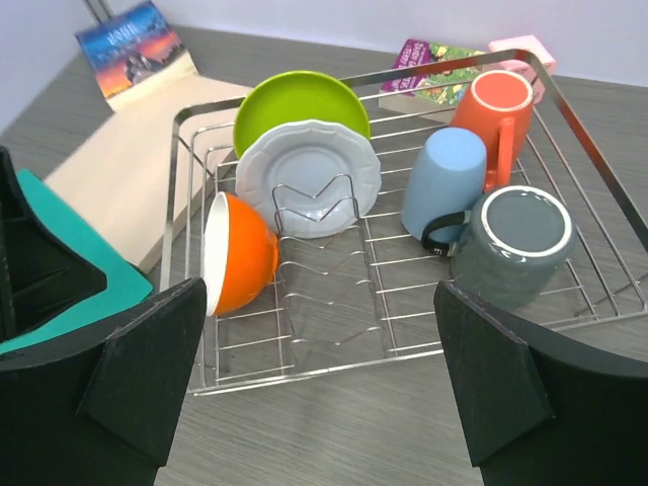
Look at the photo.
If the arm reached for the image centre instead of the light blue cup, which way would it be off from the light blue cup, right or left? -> left
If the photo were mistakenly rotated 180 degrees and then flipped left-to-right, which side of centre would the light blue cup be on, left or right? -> right
